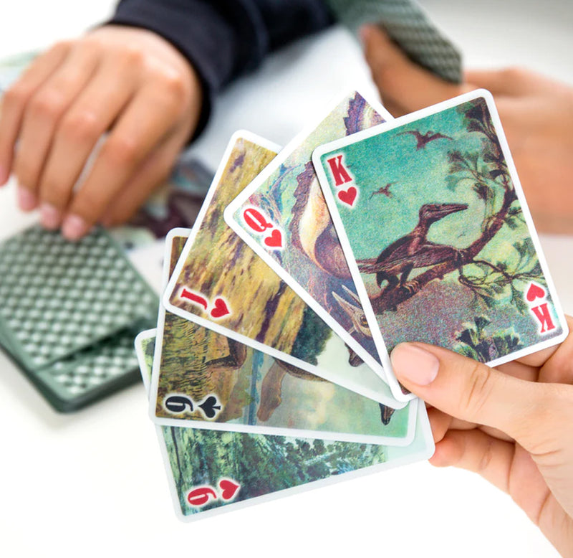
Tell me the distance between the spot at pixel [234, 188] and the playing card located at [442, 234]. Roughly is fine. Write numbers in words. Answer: seven centimetres
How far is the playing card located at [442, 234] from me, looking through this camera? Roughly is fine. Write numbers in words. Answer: thirty-two centimetres
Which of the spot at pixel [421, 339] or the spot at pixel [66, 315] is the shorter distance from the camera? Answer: the spot at pixel [421, 339]
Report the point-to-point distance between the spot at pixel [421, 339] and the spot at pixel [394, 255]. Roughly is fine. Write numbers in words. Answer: three centimetres
